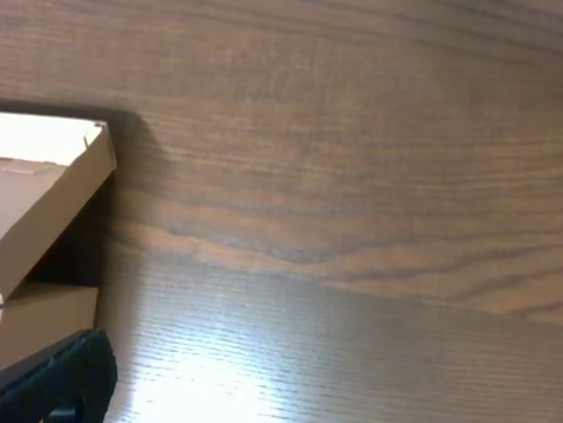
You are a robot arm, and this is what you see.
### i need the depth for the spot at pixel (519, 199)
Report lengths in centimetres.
32.1

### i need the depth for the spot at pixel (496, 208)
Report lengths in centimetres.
32.4

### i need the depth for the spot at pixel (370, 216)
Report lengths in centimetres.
34.2

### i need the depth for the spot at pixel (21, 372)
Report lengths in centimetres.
8.0

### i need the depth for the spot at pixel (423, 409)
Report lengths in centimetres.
32.7

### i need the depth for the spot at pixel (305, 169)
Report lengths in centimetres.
35.3

